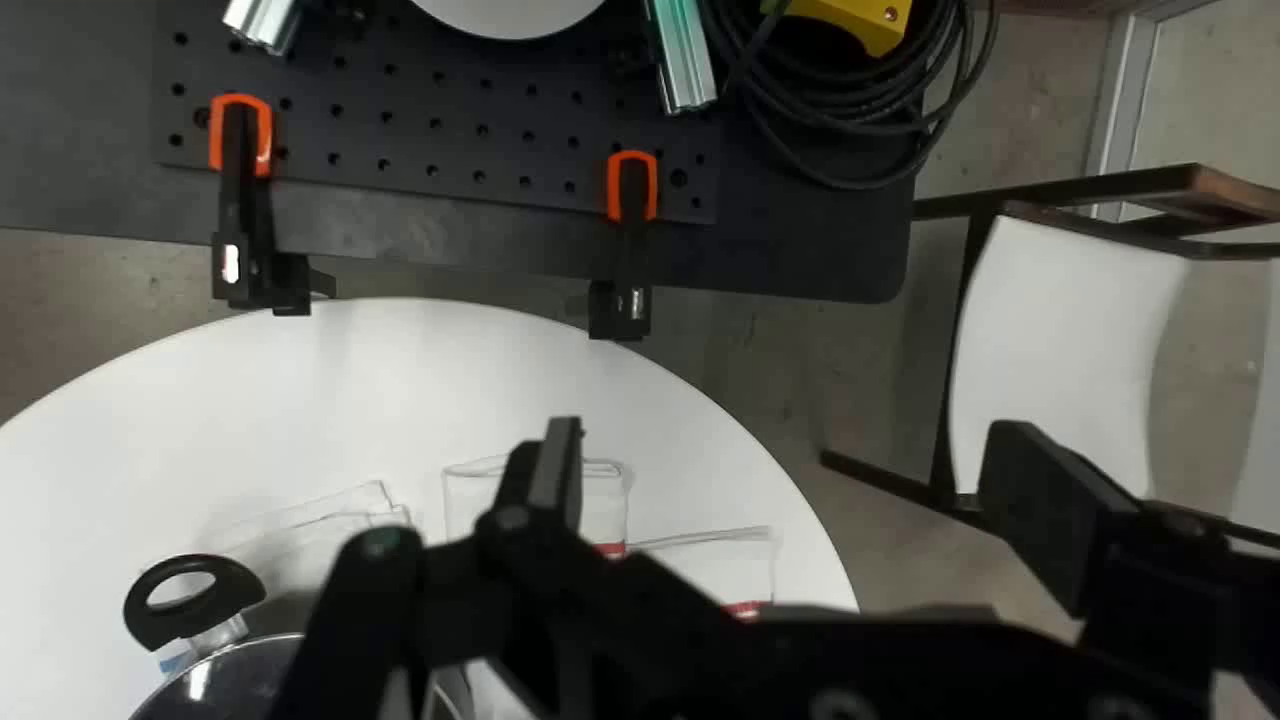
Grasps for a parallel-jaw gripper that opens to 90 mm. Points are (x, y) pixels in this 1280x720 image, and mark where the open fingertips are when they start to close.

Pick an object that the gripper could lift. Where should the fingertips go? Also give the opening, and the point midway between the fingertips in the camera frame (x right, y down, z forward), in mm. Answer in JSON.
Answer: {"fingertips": [[210, 199], [286, 205]], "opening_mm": 37, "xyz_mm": [-213, -87, 396]}

